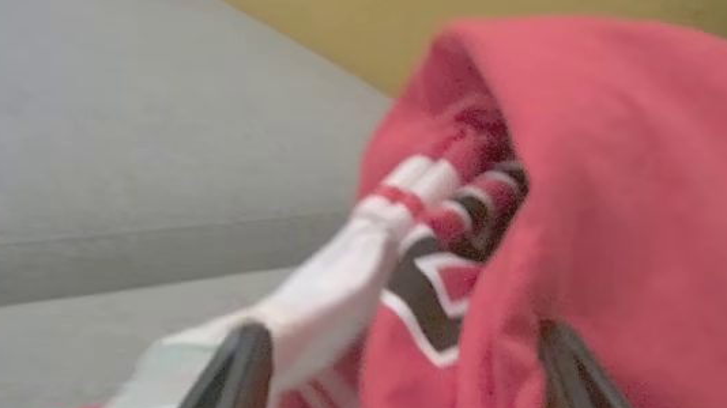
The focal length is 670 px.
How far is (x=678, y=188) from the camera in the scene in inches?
4.80

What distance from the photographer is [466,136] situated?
0.471ft

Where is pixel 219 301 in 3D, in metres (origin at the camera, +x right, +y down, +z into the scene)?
(-0.066, 0.046, 0.310)

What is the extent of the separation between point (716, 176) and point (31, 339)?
24.7 centimetres

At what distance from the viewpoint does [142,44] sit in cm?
73.8

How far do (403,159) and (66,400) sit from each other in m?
0.155

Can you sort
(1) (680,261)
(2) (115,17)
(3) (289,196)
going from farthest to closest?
(2) (115,17)
(3) (289,196)
(1) (680,261)

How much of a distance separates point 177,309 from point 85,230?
0.556ft

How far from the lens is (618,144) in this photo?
0.119m

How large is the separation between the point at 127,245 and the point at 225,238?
0.066 meters

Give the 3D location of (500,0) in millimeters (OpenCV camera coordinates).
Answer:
(150, -219, 746)

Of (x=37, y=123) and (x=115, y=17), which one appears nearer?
(x=37, y=123)

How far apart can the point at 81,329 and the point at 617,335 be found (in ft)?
0.755

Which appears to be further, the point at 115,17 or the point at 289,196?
the point at 115,17

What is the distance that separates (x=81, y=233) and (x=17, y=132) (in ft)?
0.393

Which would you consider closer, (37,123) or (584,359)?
(584,359)

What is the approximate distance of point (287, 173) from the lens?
0.537 meters

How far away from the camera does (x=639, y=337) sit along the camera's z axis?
0.110 m

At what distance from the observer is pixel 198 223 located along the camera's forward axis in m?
0.470

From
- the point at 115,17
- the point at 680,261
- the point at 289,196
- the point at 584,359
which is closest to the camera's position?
the point at 584,359

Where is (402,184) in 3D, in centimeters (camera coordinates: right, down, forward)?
(0.8, -0.4, 13.8)

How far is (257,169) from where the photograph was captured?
1.739 ft

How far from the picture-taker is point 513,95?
123 mm
